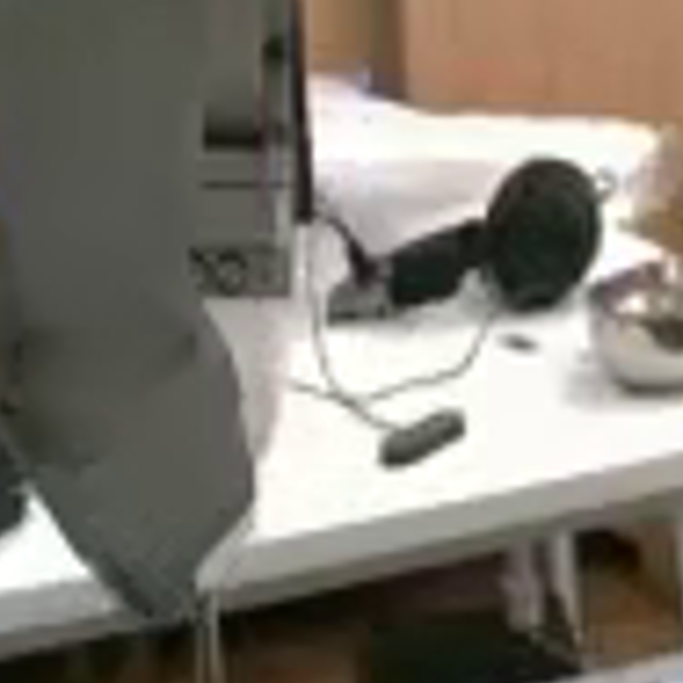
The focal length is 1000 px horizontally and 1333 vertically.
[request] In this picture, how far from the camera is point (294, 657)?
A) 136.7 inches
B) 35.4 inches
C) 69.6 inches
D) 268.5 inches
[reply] C
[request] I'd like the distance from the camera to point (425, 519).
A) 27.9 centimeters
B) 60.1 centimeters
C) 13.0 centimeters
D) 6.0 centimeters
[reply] B
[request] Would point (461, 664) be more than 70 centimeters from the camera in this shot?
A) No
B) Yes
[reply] B
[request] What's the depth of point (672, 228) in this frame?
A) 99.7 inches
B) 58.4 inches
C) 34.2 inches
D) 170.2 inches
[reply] A
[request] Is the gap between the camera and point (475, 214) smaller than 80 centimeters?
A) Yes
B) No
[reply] B
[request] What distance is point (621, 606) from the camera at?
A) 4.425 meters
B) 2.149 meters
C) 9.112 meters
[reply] B
